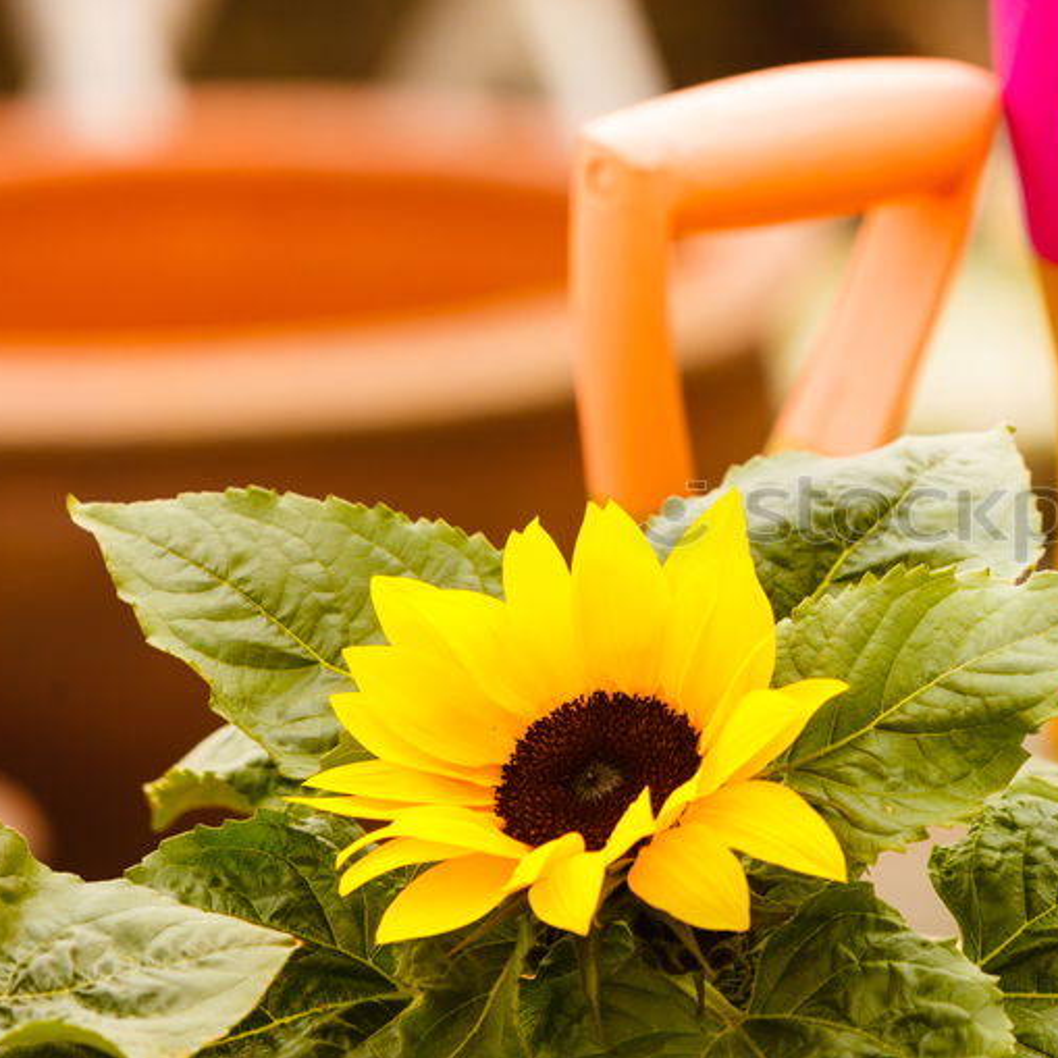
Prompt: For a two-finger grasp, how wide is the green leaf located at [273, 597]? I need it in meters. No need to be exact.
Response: 0.07

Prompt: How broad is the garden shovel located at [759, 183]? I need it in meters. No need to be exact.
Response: 0.11

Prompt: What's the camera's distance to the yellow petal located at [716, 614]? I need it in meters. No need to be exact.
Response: 0.82

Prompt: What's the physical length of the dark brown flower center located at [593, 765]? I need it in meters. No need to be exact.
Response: 0.05

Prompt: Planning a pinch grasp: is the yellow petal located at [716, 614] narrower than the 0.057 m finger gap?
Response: Yes

